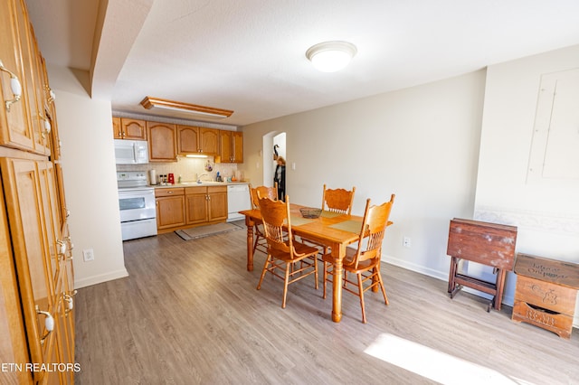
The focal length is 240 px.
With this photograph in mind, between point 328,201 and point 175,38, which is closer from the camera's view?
point 175,38

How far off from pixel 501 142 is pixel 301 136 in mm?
2731

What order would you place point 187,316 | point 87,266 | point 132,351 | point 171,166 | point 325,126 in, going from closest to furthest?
1. point 132,351
2. point 187,316
3. point 87,266
4. point 325,126
5. point 171,166

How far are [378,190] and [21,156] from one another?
3.26 m

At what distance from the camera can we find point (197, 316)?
6.84 ft

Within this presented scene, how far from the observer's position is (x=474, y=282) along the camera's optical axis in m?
2.30

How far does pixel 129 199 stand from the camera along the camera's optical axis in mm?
4012

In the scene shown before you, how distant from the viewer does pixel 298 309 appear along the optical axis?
2189mm

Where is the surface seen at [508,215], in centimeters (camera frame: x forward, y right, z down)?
(223, 206, 22)

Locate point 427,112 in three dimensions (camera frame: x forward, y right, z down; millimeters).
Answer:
(2748, 1599, -928)

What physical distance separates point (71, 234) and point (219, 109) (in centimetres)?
261

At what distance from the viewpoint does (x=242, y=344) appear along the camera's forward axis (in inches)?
69.6

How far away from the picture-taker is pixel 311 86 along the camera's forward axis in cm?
281

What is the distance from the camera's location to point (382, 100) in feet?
10.2

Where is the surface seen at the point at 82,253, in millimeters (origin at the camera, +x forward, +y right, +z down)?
(2547, -2220, 656)

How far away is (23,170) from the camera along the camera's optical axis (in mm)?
694

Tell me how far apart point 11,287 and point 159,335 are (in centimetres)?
162

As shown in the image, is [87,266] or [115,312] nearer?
[115,312]

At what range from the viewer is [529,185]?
211 cm

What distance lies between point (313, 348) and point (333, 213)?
55.2 inches

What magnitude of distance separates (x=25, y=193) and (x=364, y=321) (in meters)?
2.21

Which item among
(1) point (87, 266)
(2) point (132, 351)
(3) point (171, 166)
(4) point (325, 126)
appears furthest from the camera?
(3) point (171, 166)

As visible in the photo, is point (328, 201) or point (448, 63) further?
point (328, 201)
